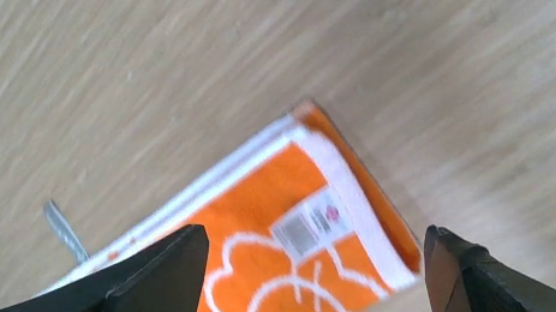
1. Could you tell me the width of the barcode label at 315,223? Reply in plain English.
The barcode label at 315,223: about 0.031m.
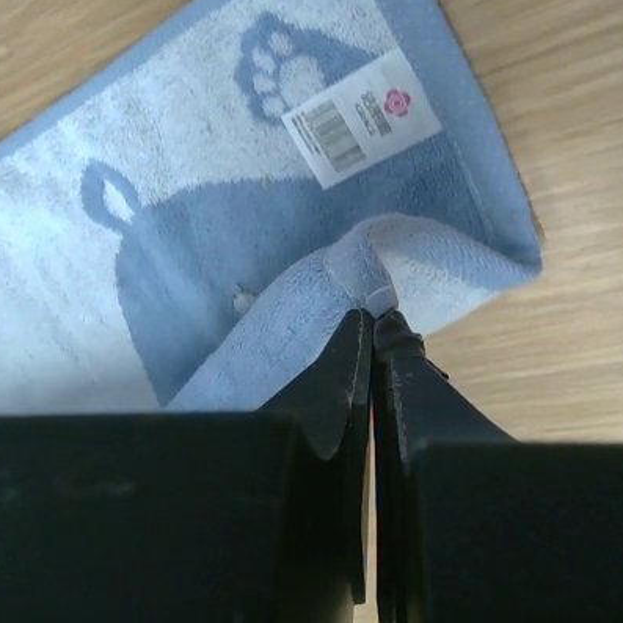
2. Could you tell me the width of the white label at 374,113? Reply in plain English.
The white label at 374,113: about 0.030m.
